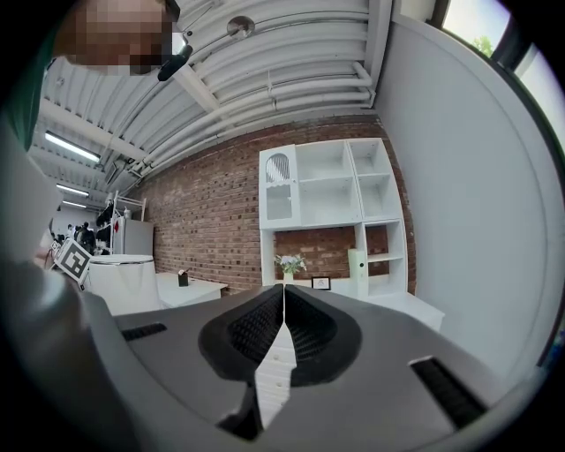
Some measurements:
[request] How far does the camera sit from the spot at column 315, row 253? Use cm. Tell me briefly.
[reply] Along the camera's viewing axis, the spot at column 315, row 253 is 115.5 centimeters out.
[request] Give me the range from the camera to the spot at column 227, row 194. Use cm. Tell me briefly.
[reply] The z-distance from the camera to the spot at column 227, row 194 is 148.9 centimeters.
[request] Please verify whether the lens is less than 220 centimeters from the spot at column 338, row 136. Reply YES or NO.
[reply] YES.
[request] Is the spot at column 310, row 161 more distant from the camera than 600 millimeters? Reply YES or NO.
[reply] YES.
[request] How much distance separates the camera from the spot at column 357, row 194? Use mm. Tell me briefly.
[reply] From the viewpoint of this photo, the spot at column 357, row 194 is 841 millimeters away.
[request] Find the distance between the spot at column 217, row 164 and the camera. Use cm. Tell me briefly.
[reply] The distance between the lens and the spot at column 217, row 164 is 162.0 centimeters.
